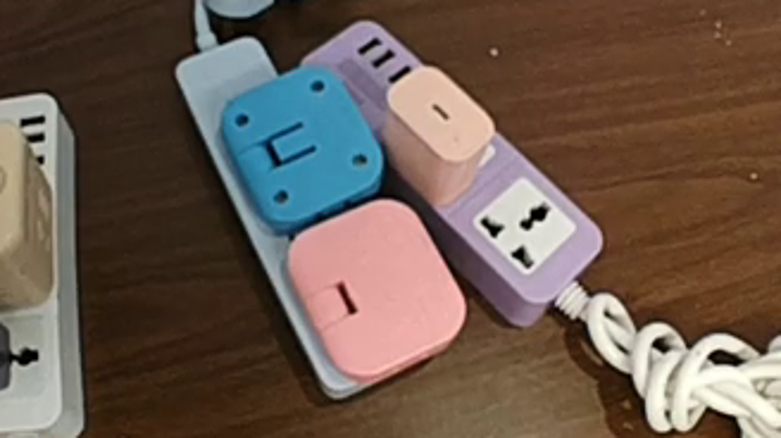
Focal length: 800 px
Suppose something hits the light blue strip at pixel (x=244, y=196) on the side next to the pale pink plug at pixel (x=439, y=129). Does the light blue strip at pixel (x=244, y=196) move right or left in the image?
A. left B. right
A. left
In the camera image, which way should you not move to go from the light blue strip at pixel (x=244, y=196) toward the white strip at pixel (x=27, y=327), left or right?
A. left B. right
B. right
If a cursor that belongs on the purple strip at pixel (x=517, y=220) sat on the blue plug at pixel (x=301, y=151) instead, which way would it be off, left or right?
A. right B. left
B. left
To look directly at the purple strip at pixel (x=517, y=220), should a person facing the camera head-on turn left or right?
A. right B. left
B. left
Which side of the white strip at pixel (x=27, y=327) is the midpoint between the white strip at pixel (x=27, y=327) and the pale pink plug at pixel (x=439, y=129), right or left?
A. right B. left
A. right
